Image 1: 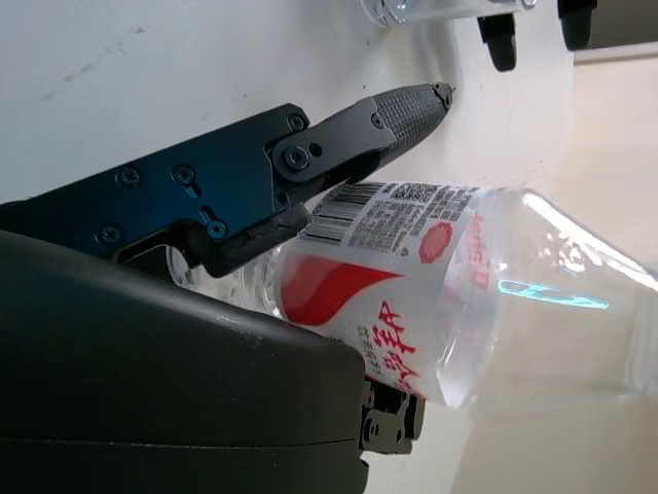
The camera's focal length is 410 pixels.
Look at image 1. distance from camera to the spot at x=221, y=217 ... 0.076 m.
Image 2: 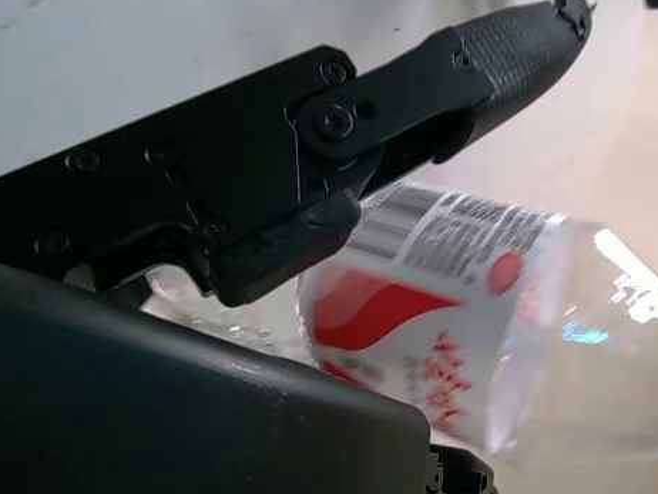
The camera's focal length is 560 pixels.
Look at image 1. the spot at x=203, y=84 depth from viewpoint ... 0.154 m.
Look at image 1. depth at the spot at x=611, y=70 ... 0.980 m.
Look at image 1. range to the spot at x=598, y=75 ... 0.984 m.
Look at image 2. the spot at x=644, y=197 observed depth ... 0.884 m.
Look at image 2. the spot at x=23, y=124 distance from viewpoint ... 0.136 m.
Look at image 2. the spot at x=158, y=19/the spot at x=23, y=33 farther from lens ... The spot at x=158, y=19.
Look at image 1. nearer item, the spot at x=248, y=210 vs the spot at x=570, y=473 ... The spot at x=248, y=210.
